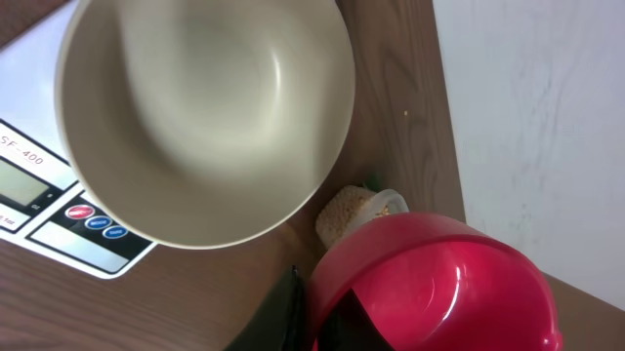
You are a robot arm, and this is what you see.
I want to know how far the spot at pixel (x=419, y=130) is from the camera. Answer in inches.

around 19.7 inches

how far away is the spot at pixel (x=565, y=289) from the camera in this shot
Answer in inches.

around 28.5 inches

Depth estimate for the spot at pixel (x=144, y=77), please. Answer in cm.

around 19.2 centimeters

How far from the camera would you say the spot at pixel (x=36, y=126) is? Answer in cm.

around 18.0 centimeters

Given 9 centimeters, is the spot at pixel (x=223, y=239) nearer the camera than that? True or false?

false

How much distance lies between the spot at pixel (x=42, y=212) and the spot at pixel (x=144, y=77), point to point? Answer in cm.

around 10.9 centimeters

